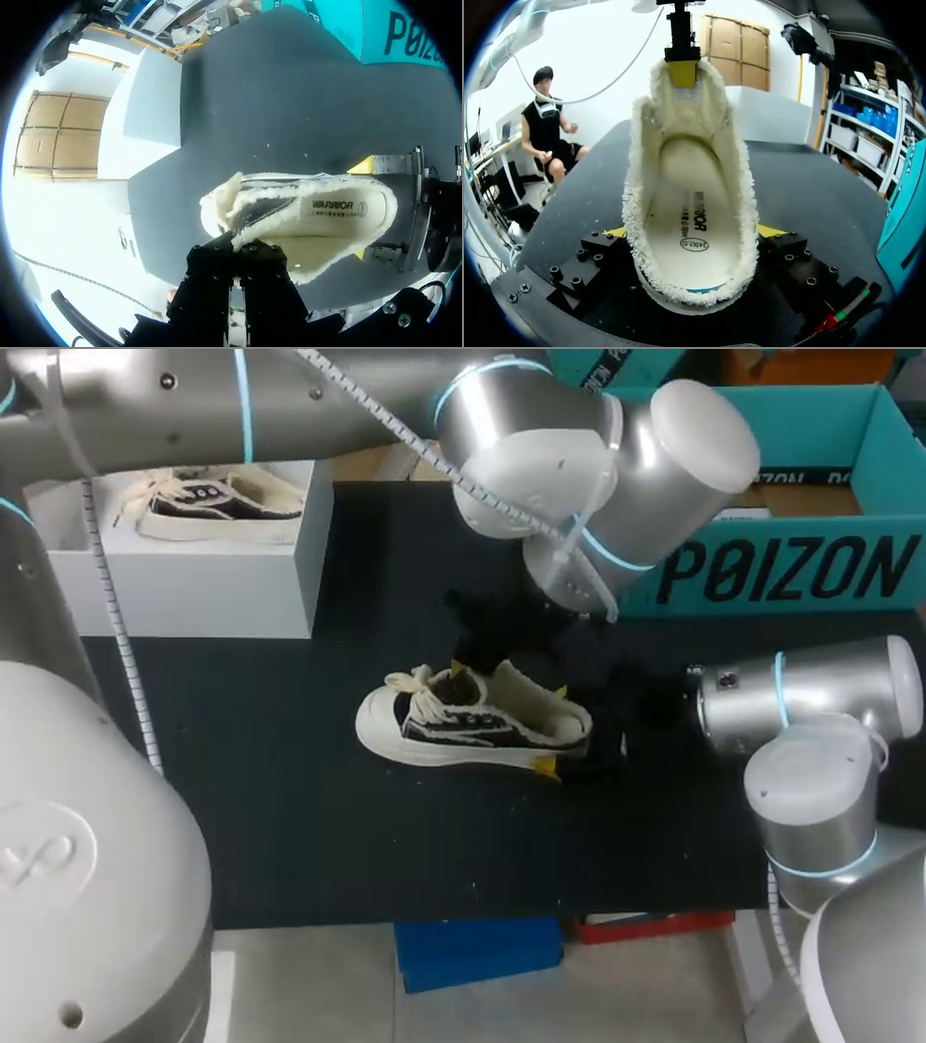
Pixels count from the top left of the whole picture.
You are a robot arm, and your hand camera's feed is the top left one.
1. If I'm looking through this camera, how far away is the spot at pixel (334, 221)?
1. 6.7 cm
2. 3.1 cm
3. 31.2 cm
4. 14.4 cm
4
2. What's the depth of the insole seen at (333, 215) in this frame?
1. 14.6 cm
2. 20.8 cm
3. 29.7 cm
1
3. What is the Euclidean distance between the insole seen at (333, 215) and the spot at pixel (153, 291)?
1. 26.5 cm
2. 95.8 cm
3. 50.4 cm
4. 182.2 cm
4
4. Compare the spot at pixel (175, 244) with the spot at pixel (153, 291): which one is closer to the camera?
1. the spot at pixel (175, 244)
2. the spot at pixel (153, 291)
1
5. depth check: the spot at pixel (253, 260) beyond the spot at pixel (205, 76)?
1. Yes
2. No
2
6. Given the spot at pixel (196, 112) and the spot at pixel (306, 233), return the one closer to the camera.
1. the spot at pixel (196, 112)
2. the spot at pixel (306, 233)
2
